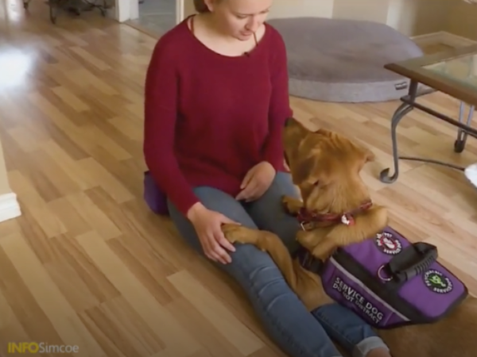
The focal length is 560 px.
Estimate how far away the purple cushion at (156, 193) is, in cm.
181.8
